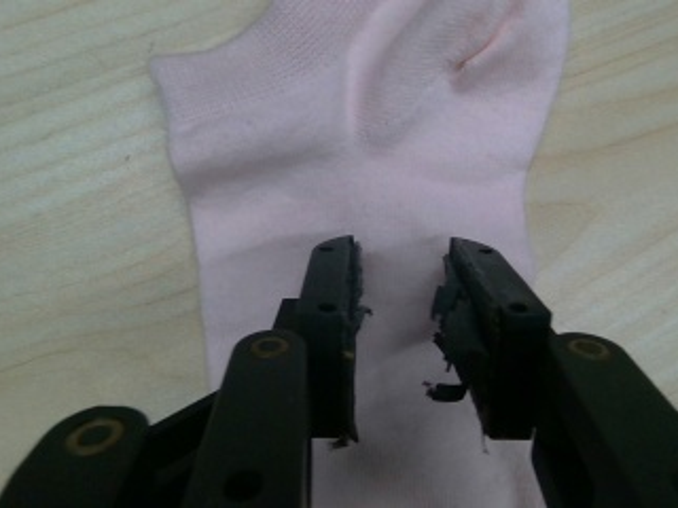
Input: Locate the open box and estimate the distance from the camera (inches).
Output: I don't see the open box anywhere in the frame.
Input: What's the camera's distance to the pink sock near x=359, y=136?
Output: 4.4 inches.
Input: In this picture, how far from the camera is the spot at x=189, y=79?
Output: 4.3 inches.
